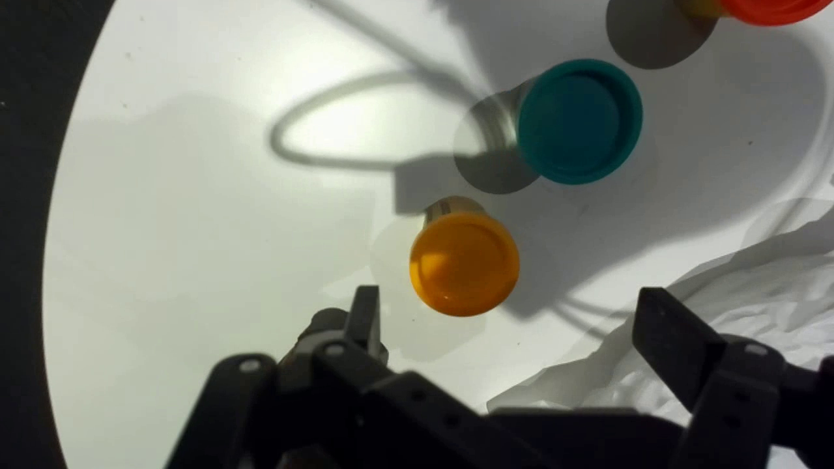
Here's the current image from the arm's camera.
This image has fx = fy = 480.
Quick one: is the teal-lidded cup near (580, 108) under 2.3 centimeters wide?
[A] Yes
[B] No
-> B
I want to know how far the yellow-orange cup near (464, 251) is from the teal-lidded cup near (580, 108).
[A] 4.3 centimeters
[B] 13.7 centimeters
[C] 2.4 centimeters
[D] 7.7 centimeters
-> D
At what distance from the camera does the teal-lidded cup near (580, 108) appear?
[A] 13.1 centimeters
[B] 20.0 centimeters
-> B
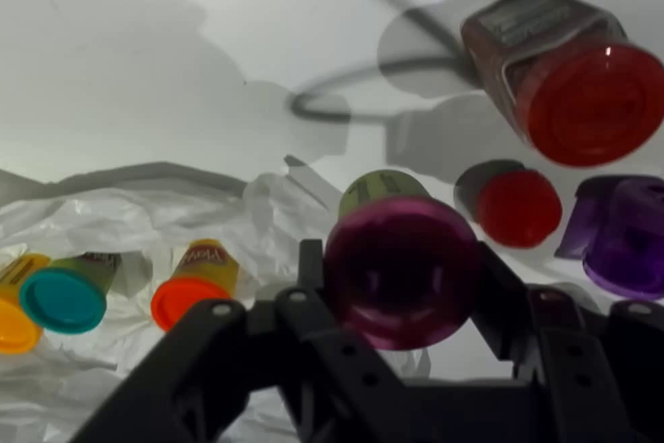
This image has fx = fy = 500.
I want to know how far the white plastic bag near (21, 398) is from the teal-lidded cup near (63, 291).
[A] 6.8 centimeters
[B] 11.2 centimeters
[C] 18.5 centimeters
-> B
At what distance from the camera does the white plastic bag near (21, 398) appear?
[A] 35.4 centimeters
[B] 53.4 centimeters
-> A
